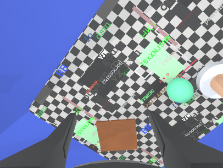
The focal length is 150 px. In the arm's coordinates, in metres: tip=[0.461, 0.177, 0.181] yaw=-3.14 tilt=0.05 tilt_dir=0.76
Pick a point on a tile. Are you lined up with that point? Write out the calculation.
Tile: at (117, 134)
Where the gripper would land: (113, 38)
Error right in the image ≈ 0.004 m
Error up in the image ≈ -0.275 m
Image right, in the arm's axes = (cos(yaw), sin(yaw)) = (cos(-3.14), sin(-3.14)) = (-1.000, -0.002)
Image up, in the arm's axes = (-sin(yaw), cos(yaw)) = (0.002, -1.000)
Move = error right · image right + error up · image up = 0.004 · (-1.000, -0.002) + (-0.275) · (0.002, -1.000) = (-0.005, 0.275) m
Goal = tip + move = (0.461, 0.177) + (-0.005, 0.275) = (0.456, 0.452) m
Length of the move = √((-0.005)² + 0.275²) = 0.275 m
Lined up (within 0.02 m)? 0.275 ≥ 0.02, so no
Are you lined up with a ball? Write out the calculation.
Ball: at (180, 90)
Where the gripper would land: (113, 38)
Error right in the image ≈ 0.139 m
Error up in the image ≈ -0.105 m
Image right, in the arm's axes = (cos(yaw), sin(yaw)) = (cos(-3.14), sin(-3.14)) = (-1.000, -0.002)
Image up, in the arm's axes = (-sin(yaw), cos(yaw)) = (0.002, -1.000)
Move = error right · image right + error up · image up = 0.139 · (-1.000, -0.002) + (-0.105) · (0.002, -1.000) = (-0.139, 0.105) m
Goal = tip + move = (0.461, 0.177) + (-0.139, 0.105) = (0.322, 0.282) m
Length of the move = √((-0.139)² + 0.105²) = 0.174 m
Lined up (within 0.02 m)? 0.174 ≥ 0.02, so no
